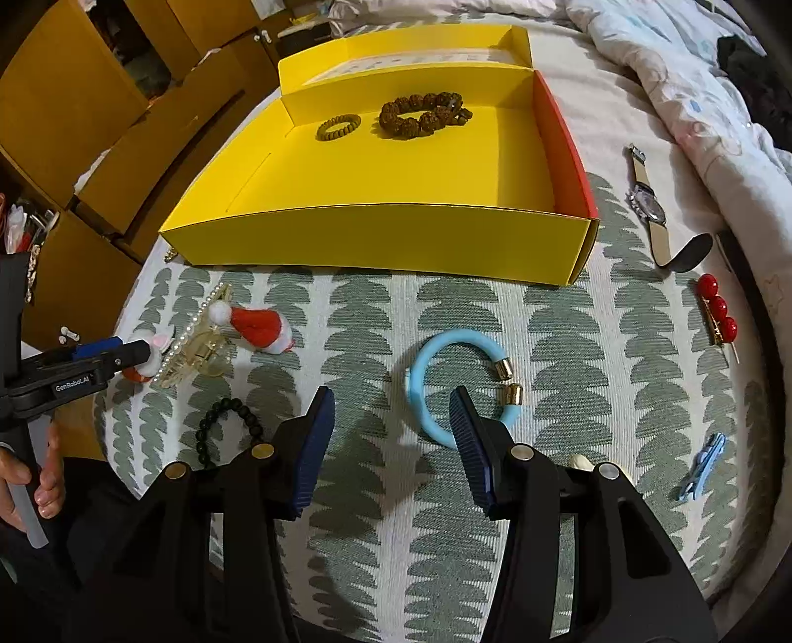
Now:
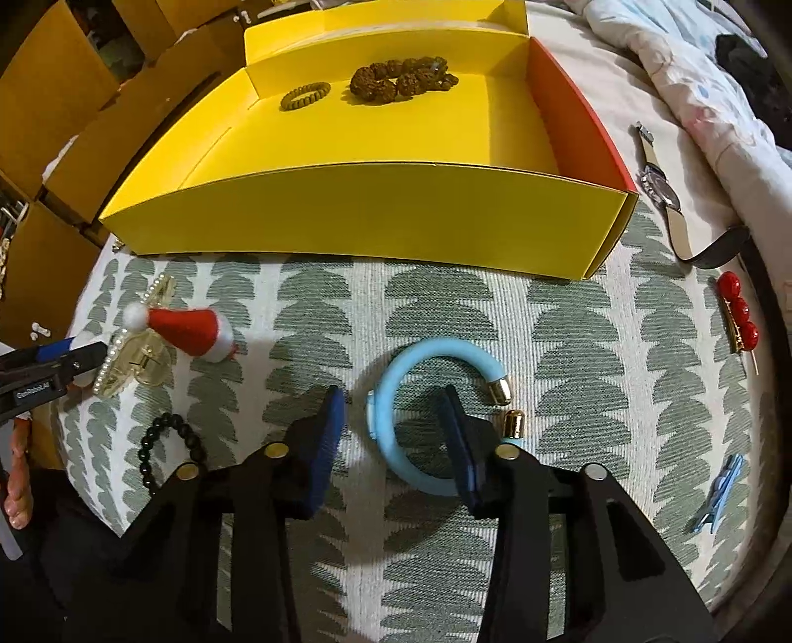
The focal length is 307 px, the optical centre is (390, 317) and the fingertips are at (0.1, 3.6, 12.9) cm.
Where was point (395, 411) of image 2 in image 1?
[425, 386]
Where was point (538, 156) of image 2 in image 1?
[538, 185]
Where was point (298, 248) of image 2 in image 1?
[345, 263]
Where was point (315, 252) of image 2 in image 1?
[360, 267]
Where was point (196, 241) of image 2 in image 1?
[250, 256]
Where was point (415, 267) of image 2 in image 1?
[439, 278]
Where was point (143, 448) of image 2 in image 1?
[201, 430]
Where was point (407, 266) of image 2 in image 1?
[433, 277]
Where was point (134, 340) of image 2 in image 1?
[201, 335]
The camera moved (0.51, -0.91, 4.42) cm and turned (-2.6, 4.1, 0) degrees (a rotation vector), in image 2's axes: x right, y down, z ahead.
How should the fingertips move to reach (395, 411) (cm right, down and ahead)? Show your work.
Same point in image 1: (425, 386)
Lens distortion: small
Corrected for the turn = (425, 386) rotated by (2.6, -4.1, 0) degrees = (403, 371)
Disparity in y = 371 − 411 = -40 px
Pixels from centre = 371 − 317 = 54 px
Depth = (focal length × move down − pixels from centre × move ahead) / disparity = (307 × (-0.91) − 54 × 4.42) / (-40) = (-279.37 − 238.68) / (-40) = -518.05 / (-40) = 13.0 cm
Right of the camera ≈ 0.2 cm
Down from the camera ≈ 4.1 cm
From the fingertips = (right, down, depth) − fingertips = (0.2, 4.1, 13.0) − (0.1, 3.6, 12.9) = (0.1, 0.5, 0.1) cm
Between the fingers? yes
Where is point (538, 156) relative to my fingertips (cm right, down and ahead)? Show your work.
Same point in image 1: (538, 185)
Lens distortion: noticeable, but triangulation still works here
Corrected for the turn = (538, 185) rotated by (2.6, -4.1, 0) degrees = (514, 173)
Disparity in x = 514 − 538 = -24 px
Pixels from centre = 514 − 390 = 124 px
Depth = (focal length × move right − pixels from centre × move ahead) / disparity = (307 × 0.51 − 124 × 4.42) / (-24) = (156.57 − 548.08) / (-24) = -391.51 / (-24) = 16.3 cm
Right of the camera ≈ 9.6 cm
Down from the camera ≈ -10.5 cm
From the fingertips = (right, down, depth) − fingertips = (9.6, -10.5, 16.3) − (0.1, 3.6, 12.9) = (9.5, -14.1, 3.4) cm
Between the fingers? no
